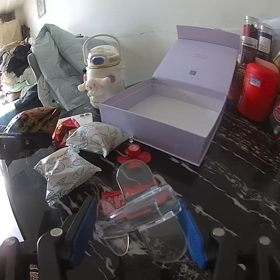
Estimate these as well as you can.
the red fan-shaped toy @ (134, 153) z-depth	26.6 centimetres
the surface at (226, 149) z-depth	30.5 centimetres
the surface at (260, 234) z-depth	16.1 centimetres
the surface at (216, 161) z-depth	28.0 centimetres
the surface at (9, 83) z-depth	156.3 centimetres
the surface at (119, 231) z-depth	10.4 centimetres
